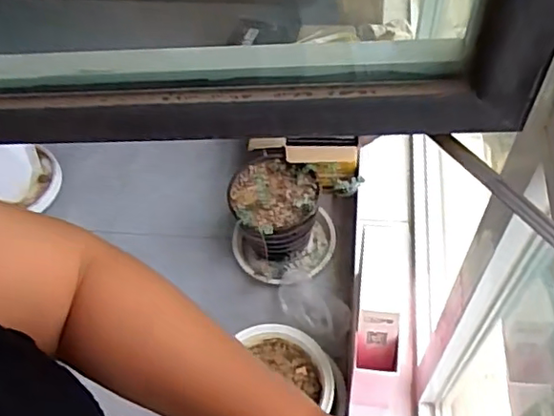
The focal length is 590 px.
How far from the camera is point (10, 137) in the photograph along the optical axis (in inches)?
18.82

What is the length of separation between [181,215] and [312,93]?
1440 millimetres

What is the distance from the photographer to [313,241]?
1.570 metres

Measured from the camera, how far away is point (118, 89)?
0.446 meters

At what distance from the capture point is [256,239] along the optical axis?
1606 millimetres

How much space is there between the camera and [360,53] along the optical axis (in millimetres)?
430

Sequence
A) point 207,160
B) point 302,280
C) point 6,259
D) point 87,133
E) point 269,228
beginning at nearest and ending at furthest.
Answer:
point 6,259
point 87,133
point 269,228
point 302,280
point 207,160

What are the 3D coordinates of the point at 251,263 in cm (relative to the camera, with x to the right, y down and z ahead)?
(-6.9, 15.2, 160.8)

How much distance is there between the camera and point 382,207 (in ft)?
5.148

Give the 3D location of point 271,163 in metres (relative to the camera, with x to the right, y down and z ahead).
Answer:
(-0.014, -0.115, 1.534)

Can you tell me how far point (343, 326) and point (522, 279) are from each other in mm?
757

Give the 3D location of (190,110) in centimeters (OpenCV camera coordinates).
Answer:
(-6.3, -7.1, 43.0)

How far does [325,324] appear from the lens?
4.733 ft

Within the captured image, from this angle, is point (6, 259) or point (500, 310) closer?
point (6, 259)

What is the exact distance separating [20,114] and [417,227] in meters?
1.224

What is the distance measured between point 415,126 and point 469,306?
0.433m

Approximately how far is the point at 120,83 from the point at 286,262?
115.9cm

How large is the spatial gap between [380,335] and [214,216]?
0.830 m

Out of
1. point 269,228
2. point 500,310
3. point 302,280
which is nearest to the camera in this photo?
point 500,310

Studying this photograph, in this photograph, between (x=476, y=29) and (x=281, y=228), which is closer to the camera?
(x=476, y=29)

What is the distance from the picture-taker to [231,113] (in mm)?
431

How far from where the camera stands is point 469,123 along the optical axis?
0.434 m

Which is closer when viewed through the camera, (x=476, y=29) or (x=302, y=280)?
(x=476, y=29)
